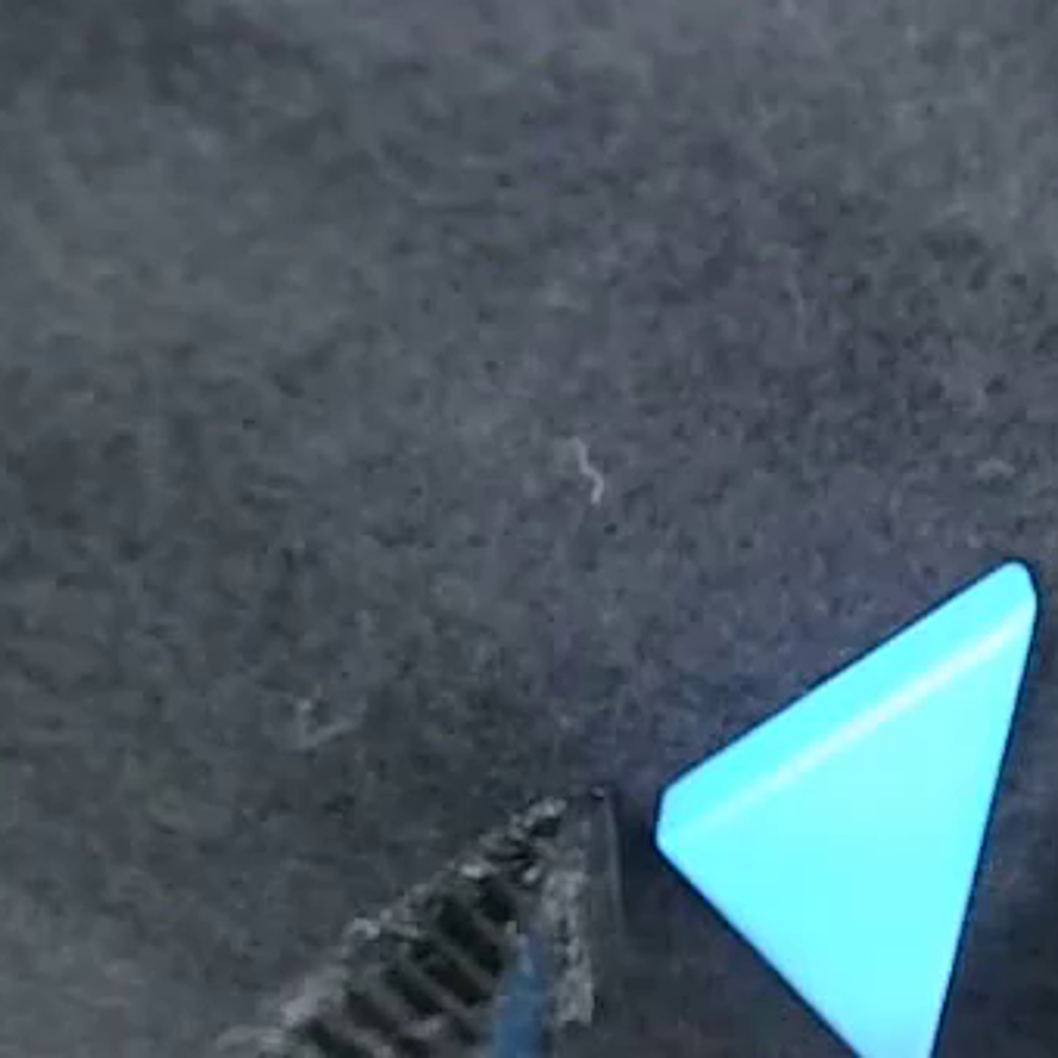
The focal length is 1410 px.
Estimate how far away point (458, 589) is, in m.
0.12
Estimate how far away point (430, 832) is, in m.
0.13
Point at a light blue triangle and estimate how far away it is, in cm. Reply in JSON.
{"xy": [860, 813], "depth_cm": 12.1}
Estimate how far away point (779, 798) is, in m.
0.12
